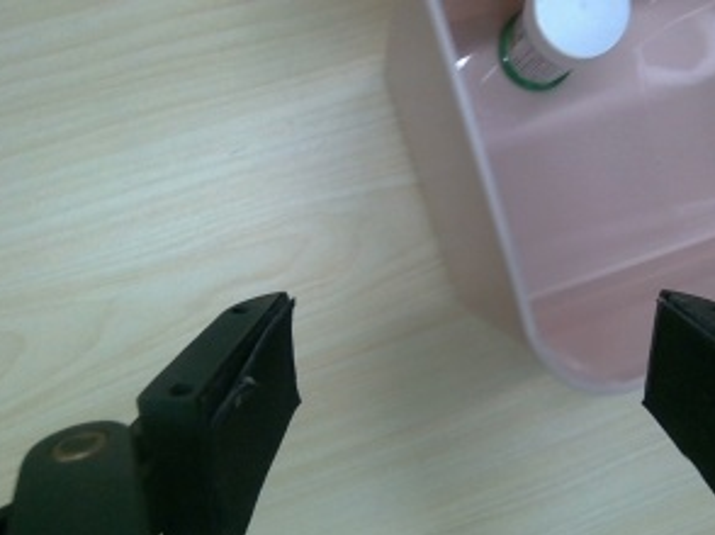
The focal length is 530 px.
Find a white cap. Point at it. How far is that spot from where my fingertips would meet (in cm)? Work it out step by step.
Where the fingertips would meet: pixel (466, 327), depth ≈ 11.4 cm
White cap: pixel (572, 27), depth ≈ 20.5 cm
Forward = object depth - fingertip depth = 20.5 - 11.4 = 9.1 cm
Right of the fingertips ≈ 5.0 cm
Down from the fingertips ≈ -11.1 cm
Total distance = √(forward² + right² + down²) = √(9.1² + 5.0² + (-11.1)²) = 15.2 cm
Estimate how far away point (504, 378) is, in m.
0.277
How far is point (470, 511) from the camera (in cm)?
28.2
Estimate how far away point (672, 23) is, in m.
0.268
